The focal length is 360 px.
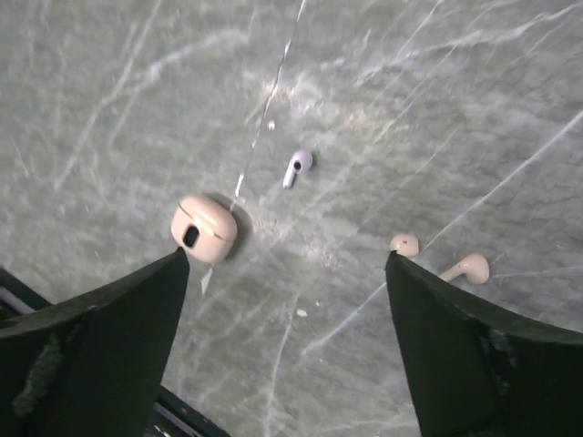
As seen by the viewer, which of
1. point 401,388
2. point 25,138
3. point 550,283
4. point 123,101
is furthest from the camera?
point 25,138

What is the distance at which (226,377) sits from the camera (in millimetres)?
301

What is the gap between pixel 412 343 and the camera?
115mm

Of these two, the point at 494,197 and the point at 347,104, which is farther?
the point at 347,104

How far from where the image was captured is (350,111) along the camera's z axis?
0.245 meters

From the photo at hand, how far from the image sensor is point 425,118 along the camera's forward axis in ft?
0.749

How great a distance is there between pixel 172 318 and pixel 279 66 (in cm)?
19.8

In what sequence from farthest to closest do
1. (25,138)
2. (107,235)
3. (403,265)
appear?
(25,138) > (107,235) > (403,265)

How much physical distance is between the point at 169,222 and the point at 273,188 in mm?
103

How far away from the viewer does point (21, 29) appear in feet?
1.171

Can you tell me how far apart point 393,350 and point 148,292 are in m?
0.190

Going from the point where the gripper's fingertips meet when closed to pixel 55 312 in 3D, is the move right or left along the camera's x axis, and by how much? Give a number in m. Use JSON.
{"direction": "left", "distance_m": 0.052}

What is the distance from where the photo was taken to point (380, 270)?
0.809ft

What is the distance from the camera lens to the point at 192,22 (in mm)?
284

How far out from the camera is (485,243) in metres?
0.222

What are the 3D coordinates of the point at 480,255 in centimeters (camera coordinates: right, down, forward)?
(11.1, 2.4, 21.7)

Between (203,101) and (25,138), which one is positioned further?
(25,138)

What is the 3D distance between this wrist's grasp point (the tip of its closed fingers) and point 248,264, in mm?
141

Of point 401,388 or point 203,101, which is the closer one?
point 401,388

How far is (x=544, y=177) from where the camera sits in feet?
0.681

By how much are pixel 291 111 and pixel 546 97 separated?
15.9 centimetres

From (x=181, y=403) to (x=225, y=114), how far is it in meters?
0.261

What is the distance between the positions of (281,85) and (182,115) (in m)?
0.090

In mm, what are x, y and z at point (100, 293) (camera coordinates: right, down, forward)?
(-54, 21, 97)

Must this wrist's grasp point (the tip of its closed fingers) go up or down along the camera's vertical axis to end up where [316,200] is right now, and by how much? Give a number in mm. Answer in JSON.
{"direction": "up", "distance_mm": 30}

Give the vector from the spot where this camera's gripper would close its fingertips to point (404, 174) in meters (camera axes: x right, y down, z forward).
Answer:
(0.076, -0.046, 0.086)

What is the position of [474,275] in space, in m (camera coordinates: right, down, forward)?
(0.107, 0.036, 0.216)
